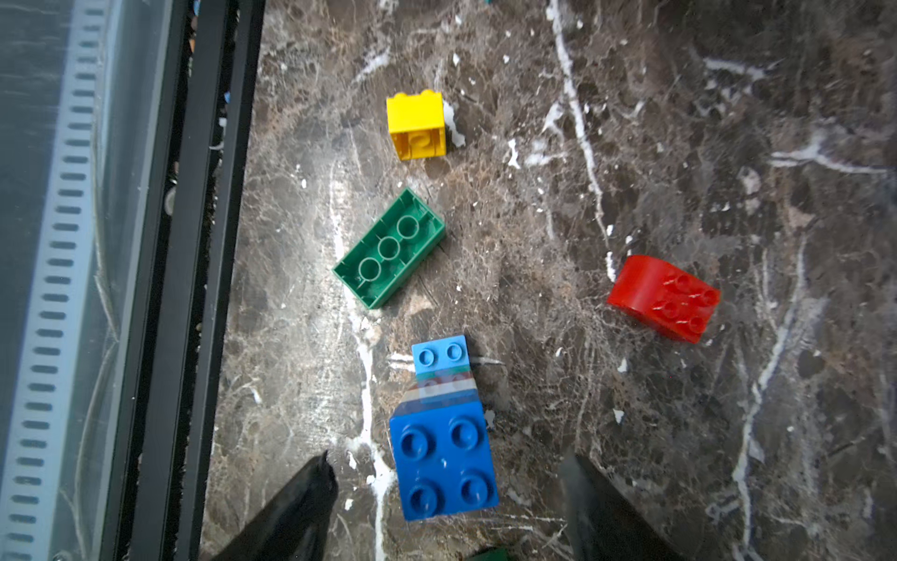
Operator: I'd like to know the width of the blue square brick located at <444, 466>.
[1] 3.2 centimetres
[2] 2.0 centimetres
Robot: [1]
